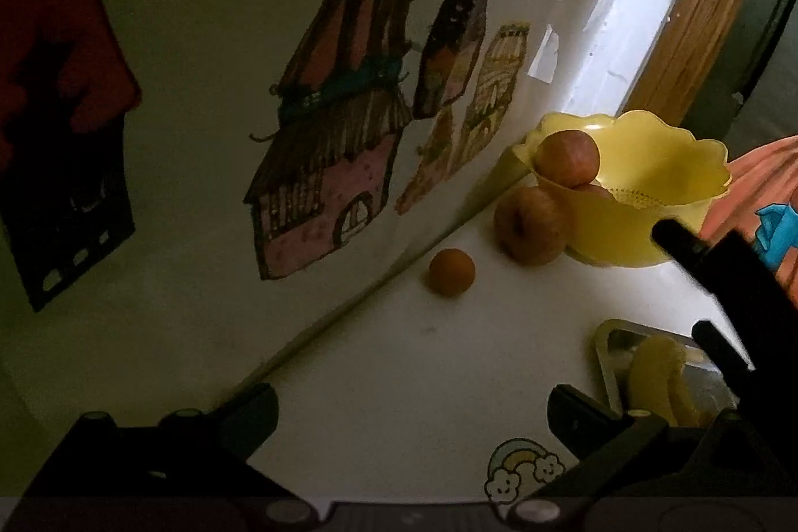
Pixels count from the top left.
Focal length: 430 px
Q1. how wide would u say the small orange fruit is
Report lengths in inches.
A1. 1.3 inches

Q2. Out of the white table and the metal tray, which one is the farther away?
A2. the metal tray

